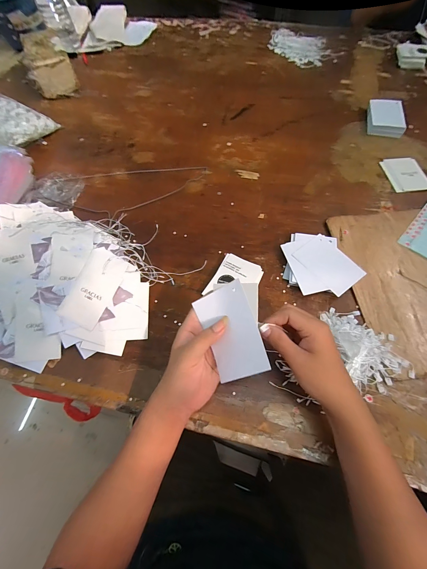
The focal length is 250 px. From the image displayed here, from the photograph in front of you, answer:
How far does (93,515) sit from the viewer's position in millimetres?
267

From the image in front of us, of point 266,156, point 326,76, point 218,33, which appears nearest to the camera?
point 266,156

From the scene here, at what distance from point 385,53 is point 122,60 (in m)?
0.787

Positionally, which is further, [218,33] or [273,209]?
[218,33]

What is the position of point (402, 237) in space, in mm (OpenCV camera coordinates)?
(337, -84, 449)

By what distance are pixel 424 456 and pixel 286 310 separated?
0.811 ft

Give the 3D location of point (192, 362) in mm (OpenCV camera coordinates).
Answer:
(-23, 86, 274)

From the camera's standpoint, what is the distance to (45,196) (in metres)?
0.515

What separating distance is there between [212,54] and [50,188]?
0.644 m

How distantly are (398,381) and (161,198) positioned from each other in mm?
507

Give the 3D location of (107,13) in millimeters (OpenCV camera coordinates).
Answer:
(-367, -934, 866)

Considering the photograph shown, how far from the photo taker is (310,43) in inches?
29.56

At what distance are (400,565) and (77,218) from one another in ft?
2.039

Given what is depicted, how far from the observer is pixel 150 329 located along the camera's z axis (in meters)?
0.388

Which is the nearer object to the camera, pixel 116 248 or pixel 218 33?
pixel 116 248

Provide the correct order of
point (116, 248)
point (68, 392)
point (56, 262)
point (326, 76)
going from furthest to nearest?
point (326, 76), point (116, 248), point (56, 262), point (68, 392)

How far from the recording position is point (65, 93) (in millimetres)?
690

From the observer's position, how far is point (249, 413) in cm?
33.2

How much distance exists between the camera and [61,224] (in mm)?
426

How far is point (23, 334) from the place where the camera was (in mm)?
368

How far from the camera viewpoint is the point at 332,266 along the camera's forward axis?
409 millimetres

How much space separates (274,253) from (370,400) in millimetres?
257

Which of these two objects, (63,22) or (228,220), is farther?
(63,22)
